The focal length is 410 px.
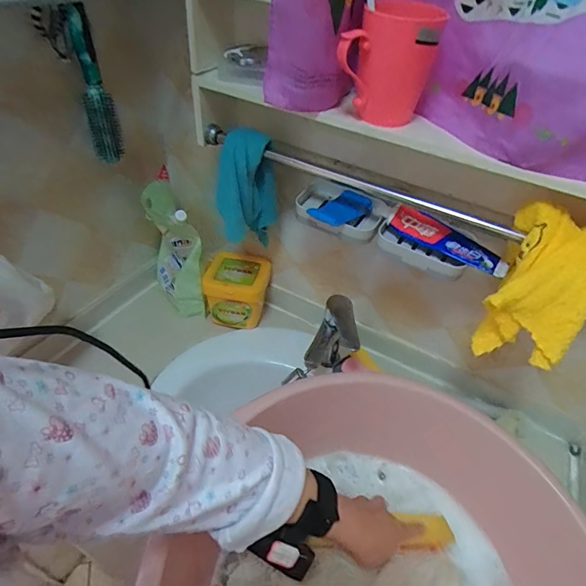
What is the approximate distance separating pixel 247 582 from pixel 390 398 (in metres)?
0.282

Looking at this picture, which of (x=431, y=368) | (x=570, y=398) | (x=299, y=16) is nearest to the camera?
(x=299, y=16)

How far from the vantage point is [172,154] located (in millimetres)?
758

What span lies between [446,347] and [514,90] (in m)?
0.469

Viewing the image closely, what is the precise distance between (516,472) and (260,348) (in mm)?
458

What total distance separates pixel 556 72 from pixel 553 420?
0.585 m

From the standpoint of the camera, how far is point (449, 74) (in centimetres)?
48.0

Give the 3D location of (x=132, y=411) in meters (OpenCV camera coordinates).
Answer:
(-0.110, 0.081, 0.278)

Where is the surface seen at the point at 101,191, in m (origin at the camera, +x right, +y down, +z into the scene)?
(-0.331, -0.175, 0.703)

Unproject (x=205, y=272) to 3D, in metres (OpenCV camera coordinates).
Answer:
(-0.170, -0.040, 0.789)

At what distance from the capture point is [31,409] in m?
0.219

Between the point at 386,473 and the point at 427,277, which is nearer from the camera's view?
the point at 386,473

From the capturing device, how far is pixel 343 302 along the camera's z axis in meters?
0.679

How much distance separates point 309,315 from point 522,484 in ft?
1.569

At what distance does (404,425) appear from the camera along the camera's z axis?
57.0 centimetres

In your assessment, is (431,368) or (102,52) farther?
(431,368)

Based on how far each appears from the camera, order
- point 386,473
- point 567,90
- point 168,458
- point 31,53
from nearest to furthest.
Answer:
point 168,458 → point 567,90 → point 31,53 → point 386,473

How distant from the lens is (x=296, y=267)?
2.682ft

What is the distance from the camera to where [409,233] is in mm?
558

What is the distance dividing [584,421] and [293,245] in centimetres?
58.7

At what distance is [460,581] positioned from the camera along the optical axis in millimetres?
501

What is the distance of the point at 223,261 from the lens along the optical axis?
0.813 m

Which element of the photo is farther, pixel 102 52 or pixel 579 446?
pixel 579 446
